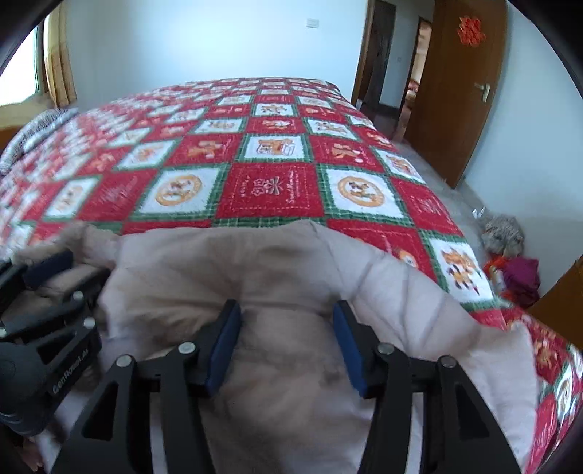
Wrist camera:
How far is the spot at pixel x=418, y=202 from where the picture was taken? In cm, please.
22.4 centimeters
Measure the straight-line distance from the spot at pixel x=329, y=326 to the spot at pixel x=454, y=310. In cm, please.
8.2 centimeters
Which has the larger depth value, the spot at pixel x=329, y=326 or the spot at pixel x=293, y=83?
The spot at pixel x=293, y=83
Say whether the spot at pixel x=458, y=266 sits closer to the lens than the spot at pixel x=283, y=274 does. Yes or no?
No
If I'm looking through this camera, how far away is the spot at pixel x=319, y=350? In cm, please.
9.7 centimeters
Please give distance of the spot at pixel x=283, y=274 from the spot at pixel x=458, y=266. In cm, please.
17.8 centimeters
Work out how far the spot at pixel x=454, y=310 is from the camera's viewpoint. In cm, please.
10.5 centimeters
